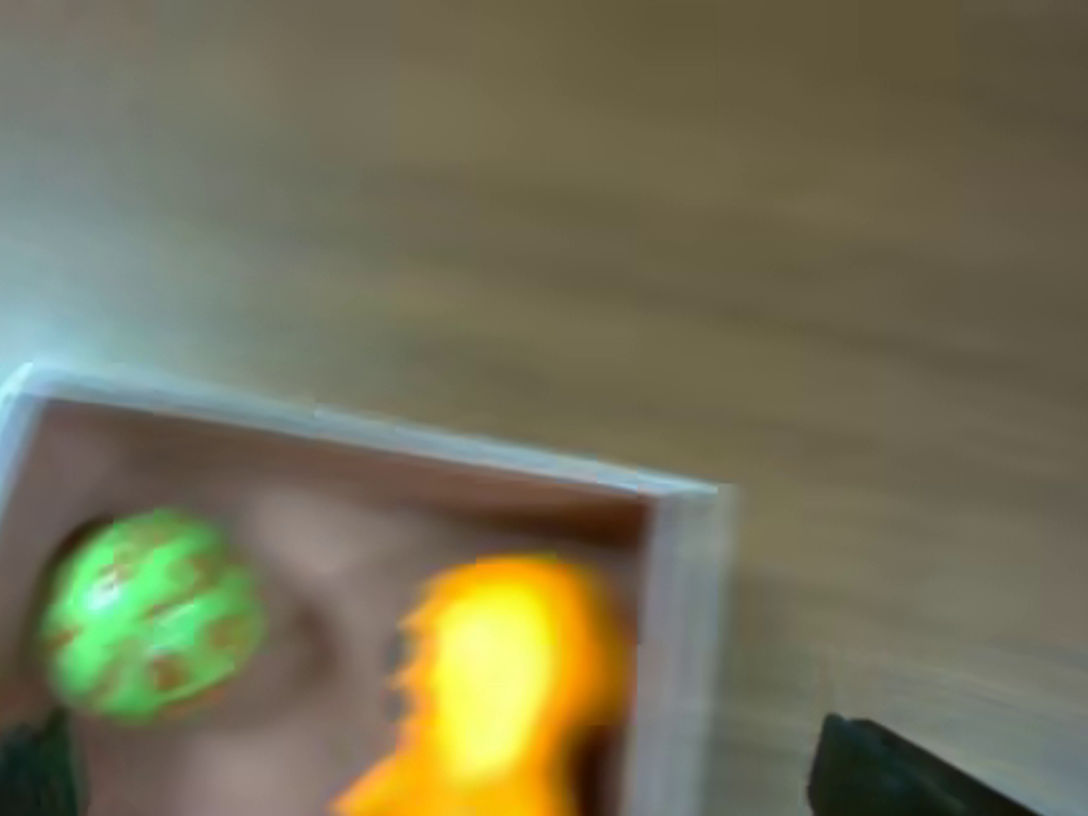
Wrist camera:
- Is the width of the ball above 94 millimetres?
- No.
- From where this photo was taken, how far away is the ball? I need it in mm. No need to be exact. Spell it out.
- Two hundred forty millimetres.
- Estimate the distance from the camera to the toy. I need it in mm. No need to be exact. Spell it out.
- Two hundred twenty-nine millimetres.
